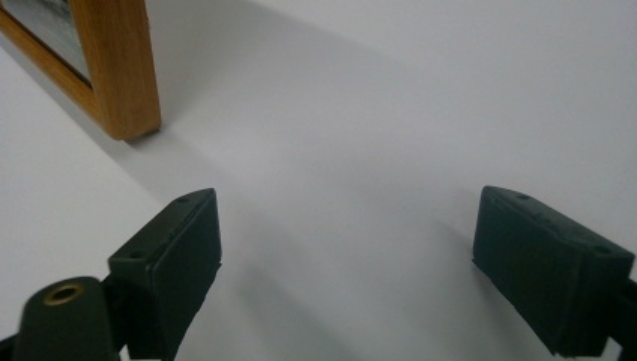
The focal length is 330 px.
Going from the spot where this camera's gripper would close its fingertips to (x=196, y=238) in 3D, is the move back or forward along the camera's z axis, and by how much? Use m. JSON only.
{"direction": "back", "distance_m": 0.034}

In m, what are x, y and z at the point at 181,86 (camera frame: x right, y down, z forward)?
(-0.076, -0.052, 0.180)

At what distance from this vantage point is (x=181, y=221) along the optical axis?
0.074 meters

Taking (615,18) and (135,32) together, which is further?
(615,18)

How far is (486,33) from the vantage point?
0.178 meters

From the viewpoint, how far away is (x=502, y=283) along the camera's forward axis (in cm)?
8.3

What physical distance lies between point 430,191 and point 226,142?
9.5 cm

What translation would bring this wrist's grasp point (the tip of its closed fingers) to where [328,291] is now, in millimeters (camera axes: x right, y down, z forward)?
(-5, 32, 2)

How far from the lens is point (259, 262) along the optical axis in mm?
122

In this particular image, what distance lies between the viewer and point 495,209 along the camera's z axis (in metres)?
0.085

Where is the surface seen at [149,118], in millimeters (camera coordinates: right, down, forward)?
(-79, -29, 152)

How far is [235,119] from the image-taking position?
0.532ft

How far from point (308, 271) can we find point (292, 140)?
0.062m

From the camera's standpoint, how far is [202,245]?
0.267 feet

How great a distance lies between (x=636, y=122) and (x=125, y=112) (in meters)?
0.221

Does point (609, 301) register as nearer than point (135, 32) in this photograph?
Yes

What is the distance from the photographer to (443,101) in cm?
15.5

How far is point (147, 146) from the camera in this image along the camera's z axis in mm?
159

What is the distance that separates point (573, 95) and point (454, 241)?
9.7 cm

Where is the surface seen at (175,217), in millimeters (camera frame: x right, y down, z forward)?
(-34, 9, 77)

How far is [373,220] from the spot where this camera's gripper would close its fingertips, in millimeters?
21

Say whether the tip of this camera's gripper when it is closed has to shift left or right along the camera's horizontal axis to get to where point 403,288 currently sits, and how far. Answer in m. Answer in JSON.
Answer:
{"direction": "right", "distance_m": 0.021}

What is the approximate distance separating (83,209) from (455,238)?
15.6 cm

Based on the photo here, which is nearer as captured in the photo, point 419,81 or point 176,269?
point 176,269

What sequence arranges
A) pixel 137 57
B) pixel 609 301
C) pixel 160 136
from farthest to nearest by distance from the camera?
pixel 160 136 → pixel 137 57 → pixel 609 301

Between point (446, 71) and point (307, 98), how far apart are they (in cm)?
7.3

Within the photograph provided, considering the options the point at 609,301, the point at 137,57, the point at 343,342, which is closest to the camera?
the point at 609,301
